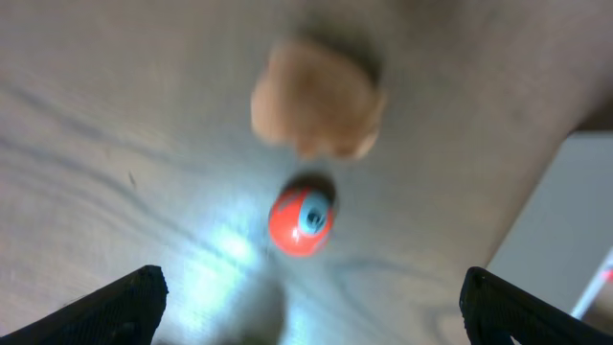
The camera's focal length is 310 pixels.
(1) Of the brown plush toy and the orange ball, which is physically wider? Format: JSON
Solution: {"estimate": "brown plush toy"}
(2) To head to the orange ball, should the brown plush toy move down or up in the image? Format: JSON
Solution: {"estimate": "down"}
